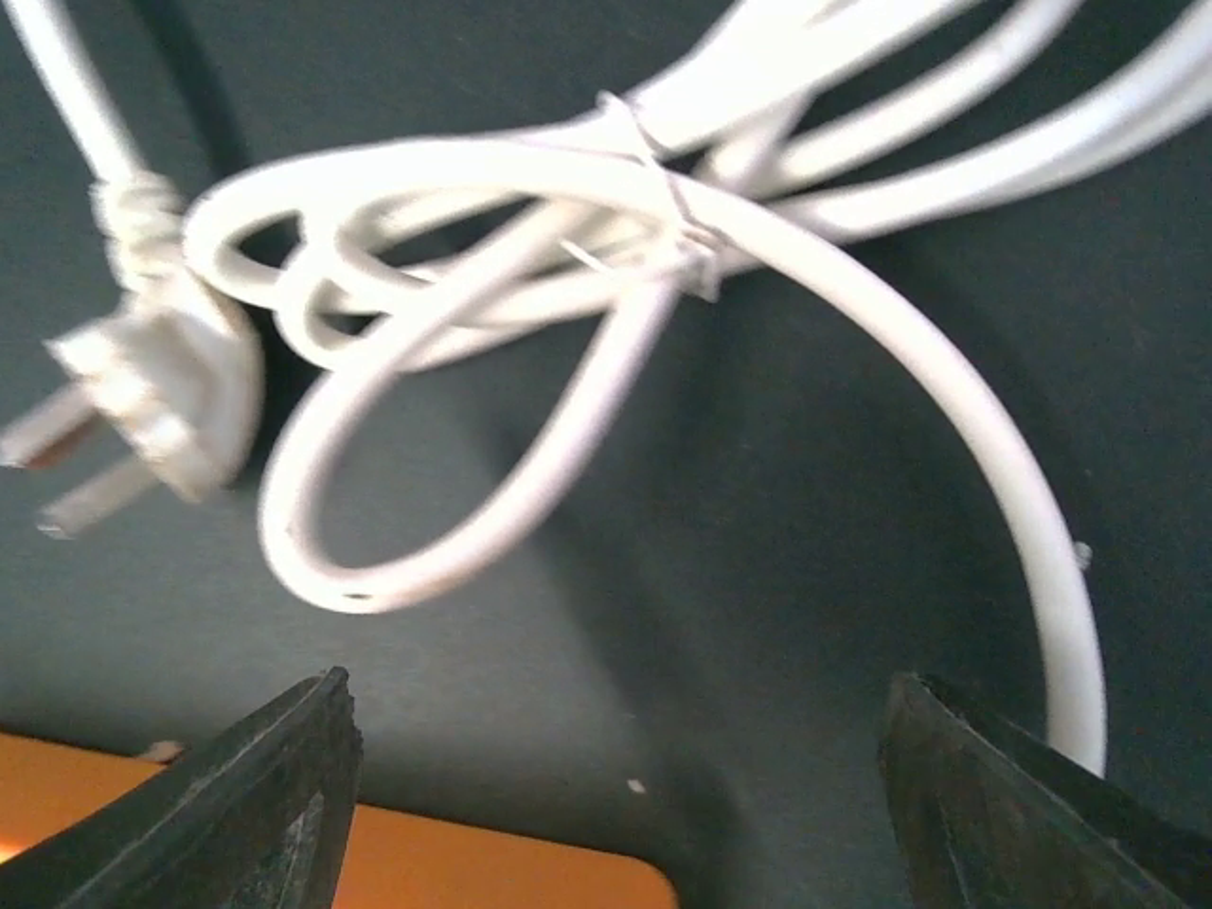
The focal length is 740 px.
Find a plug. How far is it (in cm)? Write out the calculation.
Position in the image: (165, 368)
Opposite edges: (84, 325), (190, 500)
Size in pixels = sqrt((190 - 84)^2 + (500 - 325)^2) = 205 px
Real size ≈ 3.3 cm
Depth = focal length * real size / size in pixels = 740 * 3.3 / 205 = 11.9 cm
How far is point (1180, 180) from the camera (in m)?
0.12
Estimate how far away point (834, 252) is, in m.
0.11
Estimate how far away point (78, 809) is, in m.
0.13
